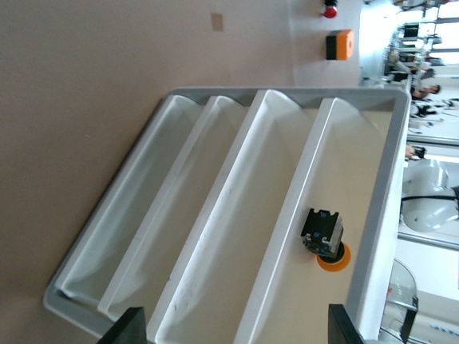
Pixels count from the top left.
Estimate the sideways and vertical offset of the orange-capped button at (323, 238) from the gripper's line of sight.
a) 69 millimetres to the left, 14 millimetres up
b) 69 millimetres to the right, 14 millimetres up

b) 69 millimetres to the right, 14 millimetres up

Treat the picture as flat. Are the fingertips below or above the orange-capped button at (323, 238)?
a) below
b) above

a) below

